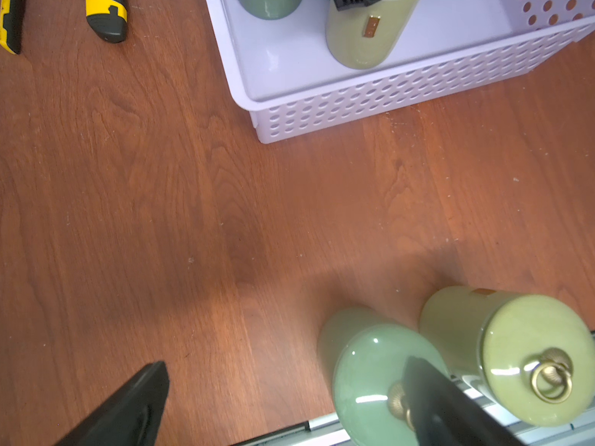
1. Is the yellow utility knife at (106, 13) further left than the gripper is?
Yes.
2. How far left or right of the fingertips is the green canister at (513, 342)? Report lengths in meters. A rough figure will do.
0.15 meters right.
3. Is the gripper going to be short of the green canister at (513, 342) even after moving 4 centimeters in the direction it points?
Yes.
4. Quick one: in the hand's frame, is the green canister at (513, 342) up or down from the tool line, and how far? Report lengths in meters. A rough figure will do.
0.05 meters down.
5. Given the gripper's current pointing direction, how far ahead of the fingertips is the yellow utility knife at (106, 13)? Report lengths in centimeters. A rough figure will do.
Approx. 27 centimeters.
